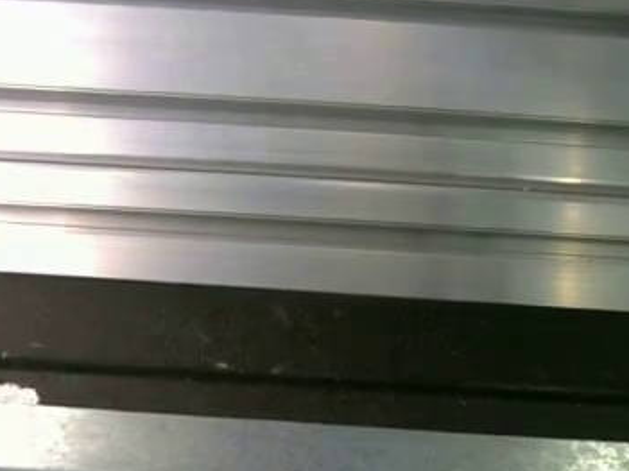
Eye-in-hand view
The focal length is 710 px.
Q1. Find the depth of point column 457, row 9. Measure in cm.
A1. That's 25.6 cm.

Q2. Estimate the distance between the camera and point column 585, row 129. Measure in cm.
A2. Point column 585, row 129 sits about 25.3 cm away.

Q3. Which is closer to where the photo was taken from, point column 29, row 265 or point column 219, row 452?
A3. Point column 219, row 452 is in front.

Q4. what is the distance from camera to point column 190, row 215 minus the distance to point column 155, row 325
Measure in cm.
A4. Something like 18.6 cm.

Q5. How far are point column 219, row 452 and point column 29, row 265 from each other? Measure in cm.
A5. They're about 20.4 cm apart.

